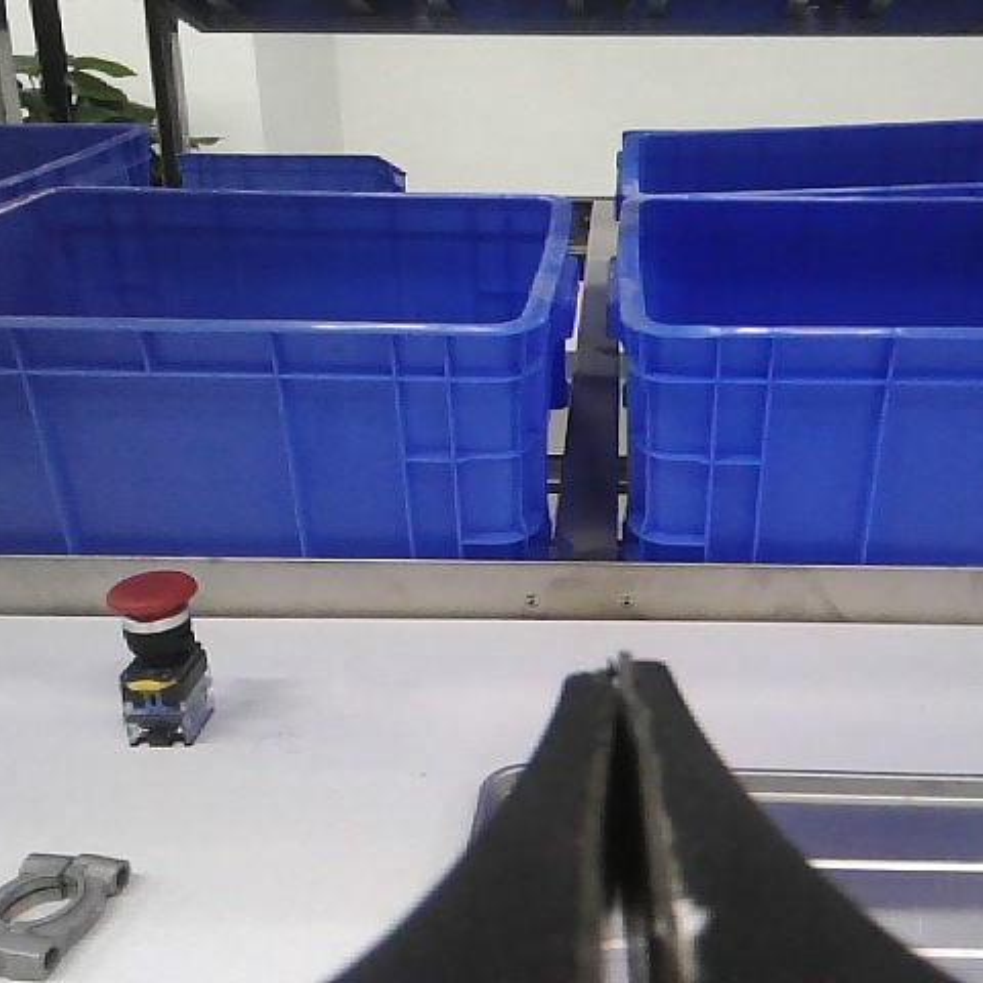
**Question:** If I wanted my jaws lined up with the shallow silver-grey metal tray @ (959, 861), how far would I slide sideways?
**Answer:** Right by 13.6 centimetres.

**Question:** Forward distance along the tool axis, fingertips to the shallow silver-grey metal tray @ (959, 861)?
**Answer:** 22.1 centimetres.

